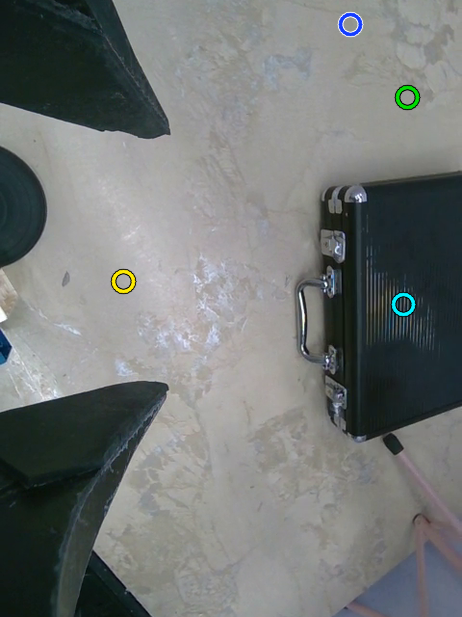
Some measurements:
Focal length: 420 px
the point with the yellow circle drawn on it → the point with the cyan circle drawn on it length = 0.304 metres
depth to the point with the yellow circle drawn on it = 0.412 metres
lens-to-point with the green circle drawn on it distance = 0.458 metres
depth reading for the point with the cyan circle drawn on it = 0.461 metres
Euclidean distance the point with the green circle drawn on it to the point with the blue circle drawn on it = 0.106 metres
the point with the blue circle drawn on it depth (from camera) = 0.411 metres
